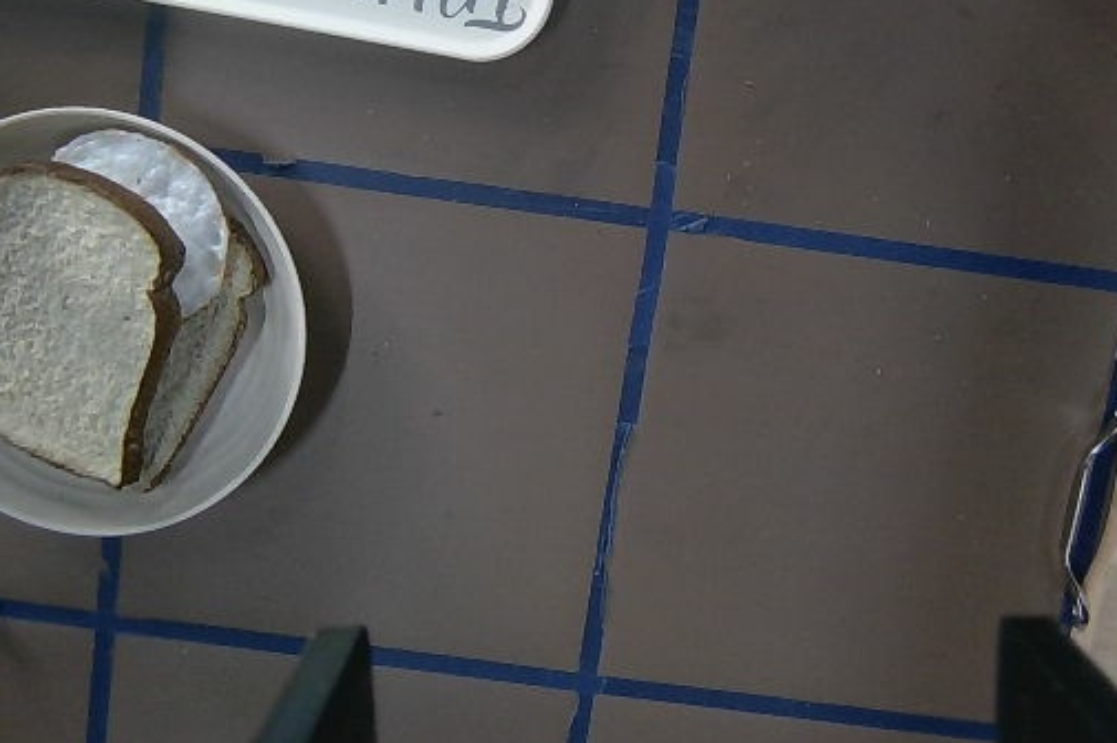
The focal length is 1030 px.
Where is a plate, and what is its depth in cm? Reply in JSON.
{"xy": [235, 434], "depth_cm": 49.1}
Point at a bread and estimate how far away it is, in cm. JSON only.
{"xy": [58, 312], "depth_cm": 45.4}
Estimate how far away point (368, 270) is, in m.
0.493
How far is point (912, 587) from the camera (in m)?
0.515
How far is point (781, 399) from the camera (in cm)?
50.2
